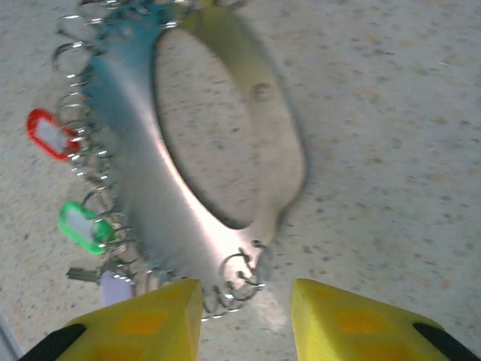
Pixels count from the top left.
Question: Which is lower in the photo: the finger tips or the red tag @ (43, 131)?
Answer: the finger tips

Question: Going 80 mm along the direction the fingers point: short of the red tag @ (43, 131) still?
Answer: yes

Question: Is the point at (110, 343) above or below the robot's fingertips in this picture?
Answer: below

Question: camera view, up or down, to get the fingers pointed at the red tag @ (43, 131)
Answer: up

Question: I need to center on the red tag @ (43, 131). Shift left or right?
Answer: left

